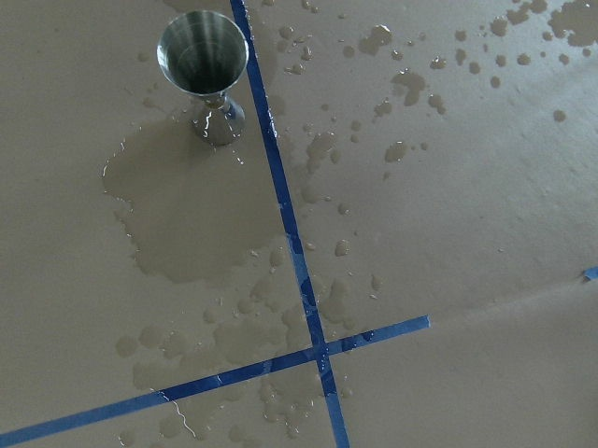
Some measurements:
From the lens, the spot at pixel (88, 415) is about 32.0 cm away.
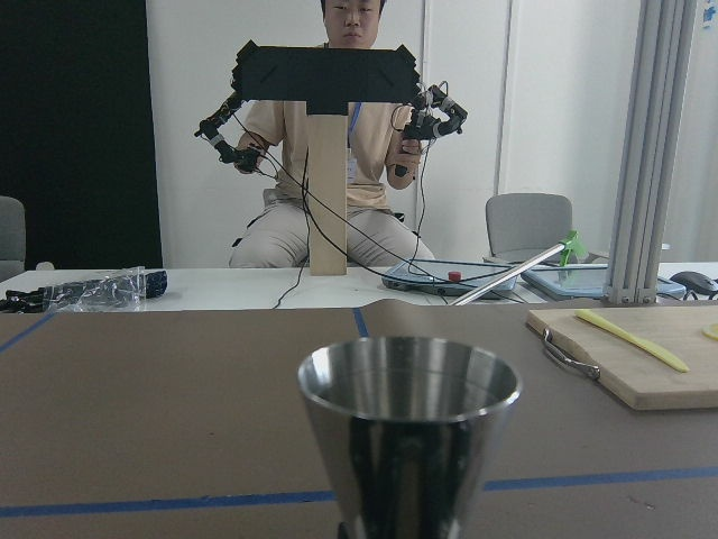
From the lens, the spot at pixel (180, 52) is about 234.0 cm away.
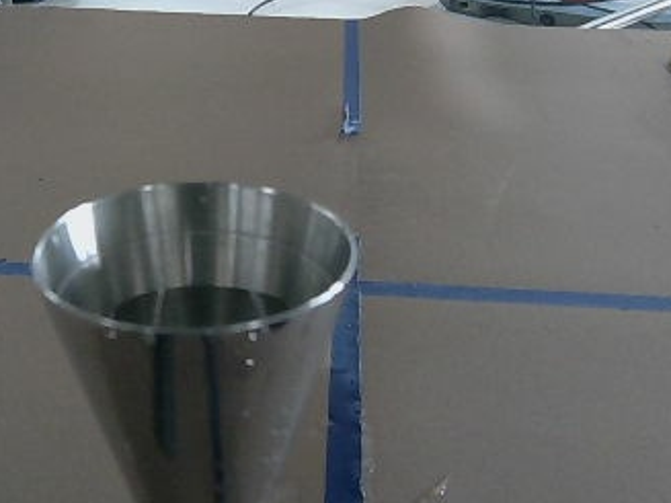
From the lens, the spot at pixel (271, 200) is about 15.6 cm away.
